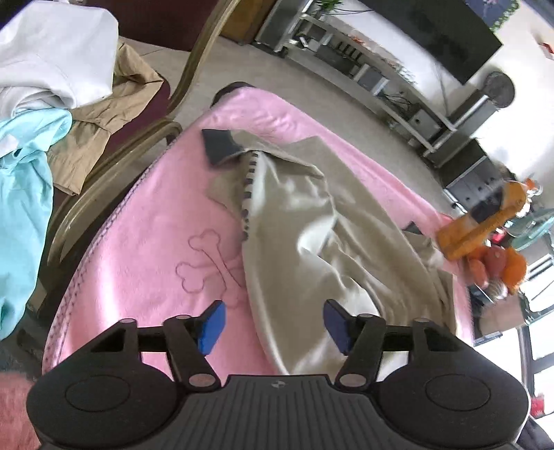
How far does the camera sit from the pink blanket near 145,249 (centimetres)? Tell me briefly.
Estimated at 22.6 centimetres.
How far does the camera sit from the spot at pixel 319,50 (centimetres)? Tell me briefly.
Estimated at 172.2 centimetres.
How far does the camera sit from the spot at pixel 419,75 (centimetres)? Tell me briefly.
Estimated at 168.6 centimetres.
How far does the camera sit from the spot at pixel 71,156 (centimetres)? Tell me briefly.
Estimated at 16.9 centimetres.
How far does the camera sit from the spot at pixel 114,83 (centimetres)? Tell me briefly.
Estimated at 22.8 centimetres.
